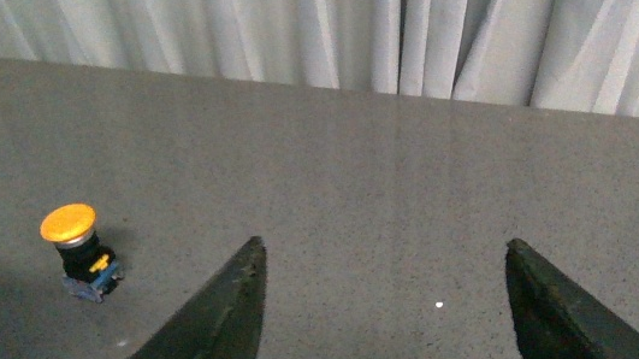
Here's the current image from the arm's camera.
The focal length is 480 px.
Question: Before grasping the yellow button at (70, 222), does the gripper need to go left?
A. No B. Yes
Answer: B

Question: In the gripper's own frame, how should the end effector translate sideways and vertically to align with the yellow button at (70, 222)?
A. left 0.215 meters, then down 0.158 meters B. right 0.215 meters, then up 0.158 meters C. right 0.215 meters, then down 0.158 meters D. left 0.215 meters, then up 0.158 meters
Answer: A

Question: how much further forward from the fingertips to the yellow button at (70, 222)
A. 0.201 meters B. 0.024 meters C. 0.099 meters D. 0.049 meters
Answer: A

